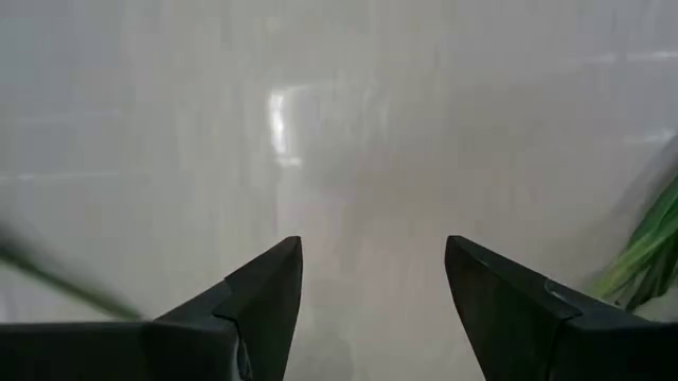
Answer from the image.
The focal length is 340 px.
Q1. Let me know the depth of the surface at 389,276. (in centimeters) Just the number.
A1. 25.1

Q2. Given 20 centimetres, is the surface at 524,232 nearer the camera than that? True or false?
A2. False

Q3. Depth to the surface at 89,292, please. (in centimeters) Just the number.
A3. 26.4

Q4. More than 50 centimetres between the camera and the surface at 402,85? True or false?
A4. False

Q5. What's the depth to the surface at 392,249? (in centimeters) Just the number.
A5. 24.8

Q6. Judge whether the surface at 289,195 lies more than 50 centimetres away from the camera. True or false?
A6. False

